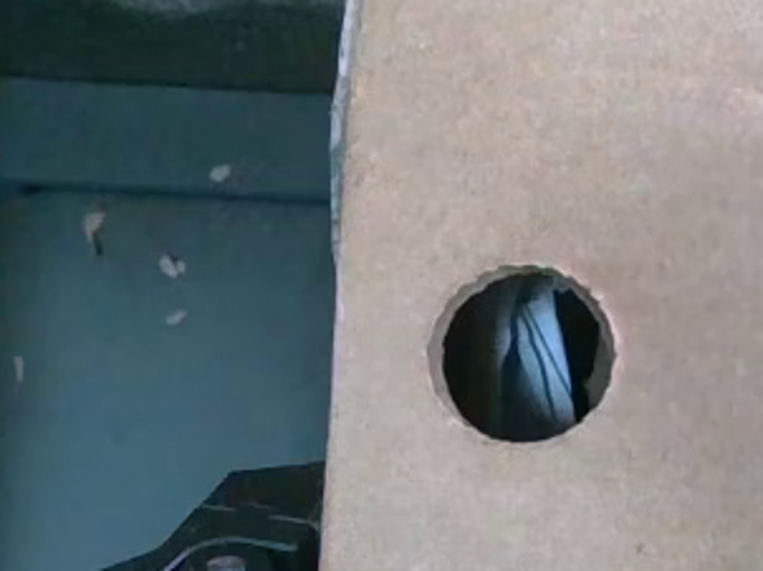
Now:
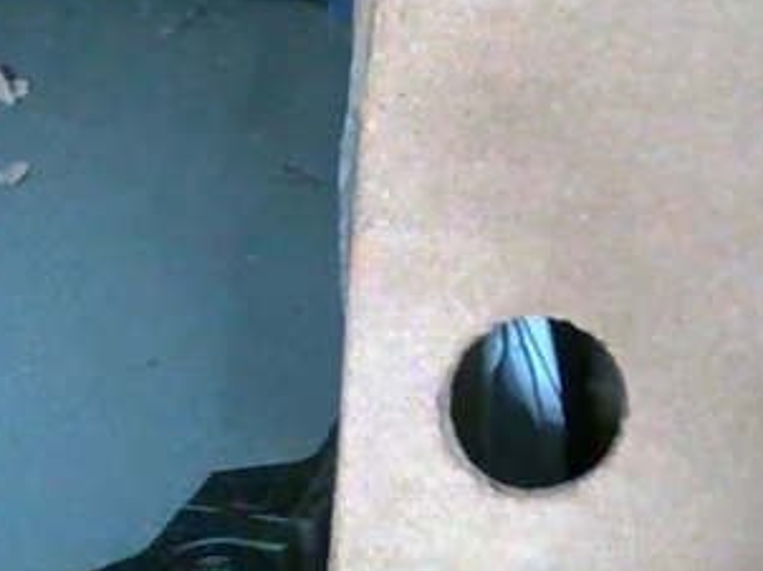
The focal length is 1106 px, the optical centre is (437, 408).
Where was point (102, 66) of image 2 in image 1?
[230, 252]
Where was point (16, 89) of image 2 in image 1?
[178, 268]
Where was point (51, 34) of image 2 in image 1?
[200, 235]
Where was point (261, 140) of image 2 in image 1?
[327, 291]
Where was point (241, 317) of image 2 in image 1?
[316, 400]
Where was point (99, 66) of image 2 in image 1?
[229, 252]
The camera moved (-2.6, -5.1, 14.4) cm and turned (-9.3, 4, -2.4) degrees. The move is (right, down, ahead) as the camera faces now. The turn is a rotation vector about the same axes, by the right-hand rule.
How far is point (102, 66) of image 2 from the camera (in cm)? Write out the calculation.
Same point in image 1: (230, 252)
Lens distortion: small
Corrected for the turn = (230, 252) rotated by (9.3, -4, 2.4) degrees = (150, 48)
Disparity in x = 150 - 102 = 48 px
Pixels from centre = 150 - 437 = -287 px
Depth = (focal length × move right - pixels from centre × move ahead) / disparity = (1106 × (-2.6) - (-287) × 14.4) / 48 = (-2875.6 - (-4132.8)) / 48 = 1257.2 / 48 = 26.2 cm
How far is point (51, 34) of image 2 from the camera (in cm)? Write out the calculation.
Same point in image 1: (200, 235)
Lens distortion: small
Corrected for the turn = (200, 235) rotated by (9.3, -4, 2.4) degrees = (118, 27)
Disparity in x = 118 - 51 = 67 px
Pixels from centre = 118 - 437 = -319 px
Depth = (focal length × move right - pixels from centre × move ahead) / disparity = (1106 × (-2.6) - (-319) × 14.4) / 67 = (-2875.6 - (-4593.6)) / 67 = 1718 / 67 = 25.6 cm
